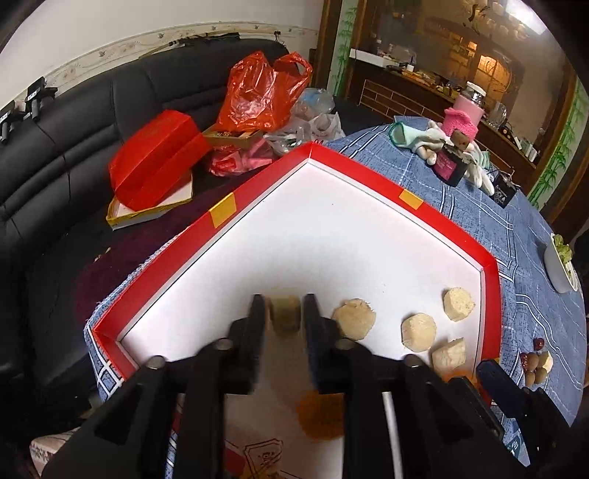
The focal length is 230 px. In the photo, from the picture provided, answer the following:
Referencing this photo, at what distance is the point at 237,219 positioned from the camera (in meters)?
0.179

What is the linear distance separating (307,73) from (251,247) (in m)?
0.657

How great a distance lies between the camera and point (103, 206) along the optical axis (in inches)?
24.66

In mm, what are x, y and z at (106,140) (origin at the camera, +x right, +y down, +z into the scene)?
(-645, -366, 577)

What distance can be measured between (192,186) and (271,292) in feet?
2.044

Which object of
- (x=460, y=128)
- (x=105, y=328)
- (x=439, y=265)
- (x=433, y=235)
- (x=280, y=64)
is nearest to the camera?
(x=105, y=328)

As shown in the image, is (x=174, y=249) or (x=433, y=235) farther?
(x=433, y=235)

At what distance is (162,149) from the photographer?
0.521 metres

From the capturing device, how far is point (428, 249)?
19.4cm

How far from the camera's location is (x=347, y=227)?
19.5 cm

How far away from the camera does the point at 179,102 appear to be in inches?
28.94

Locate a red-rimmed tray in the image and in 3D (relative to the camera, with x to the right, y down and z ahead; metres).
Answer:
[442, 217], at (0.167, -0.025, 0.195)

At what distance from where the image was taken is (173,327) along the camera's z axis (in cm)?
12.3

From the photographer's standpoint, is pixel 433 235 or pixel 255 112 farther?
pixel 255 112

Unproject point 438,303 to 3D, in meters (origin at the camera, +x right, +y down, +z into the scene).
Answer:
(0.134, 0.054, 0.158)

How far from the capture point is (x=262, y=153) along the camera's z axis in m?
0.697

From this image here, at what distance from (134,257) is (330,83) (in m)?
1.675

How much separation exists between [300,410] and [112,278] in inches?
6.26

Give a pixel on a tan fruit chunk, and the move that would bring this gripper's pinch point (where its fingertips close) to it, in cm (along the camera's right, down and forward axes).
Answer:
(284, 314), offset (0.0, 0.2, -1.9)
